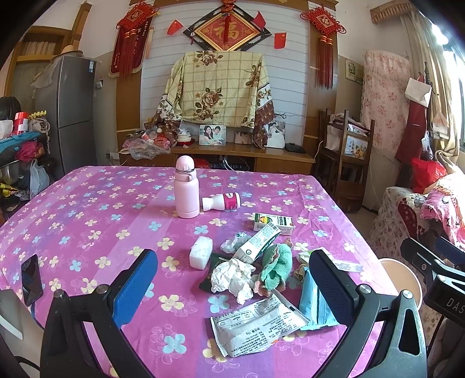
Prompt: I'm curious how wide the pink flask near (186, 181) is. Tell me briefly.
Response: For the pink flask near (186, 181), the width is 6.5 cm.

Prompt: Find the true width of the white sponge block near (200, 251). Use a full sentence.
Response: A gripper closing on the white sponge block near (200, 251) needs an opening of about 4.0 cm.

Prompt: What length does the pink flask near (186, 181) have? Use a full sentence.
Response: The longest side of the pink flask near (186, 181) is approximately 17.0 cm.

